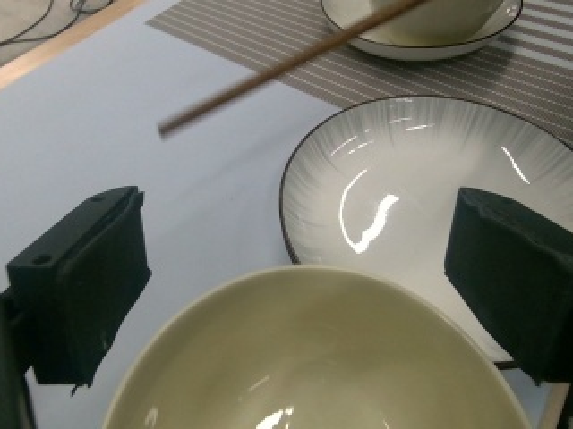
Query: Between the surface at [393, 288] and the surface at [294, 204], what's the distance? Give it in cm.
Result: Roughly 10.7 cm.
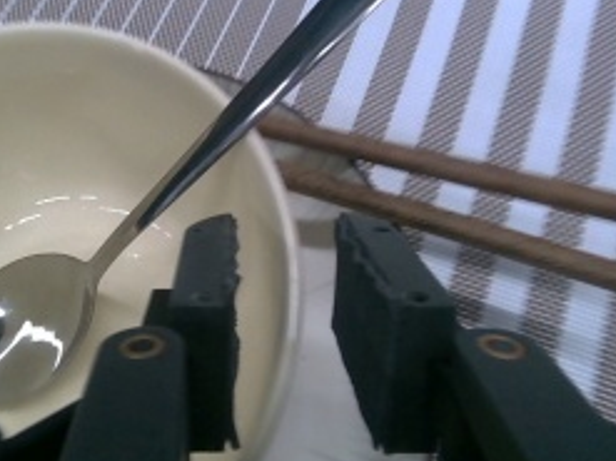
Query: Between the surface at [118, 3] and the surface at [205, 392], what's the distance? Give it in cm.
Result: Roughly 18.3 cm.
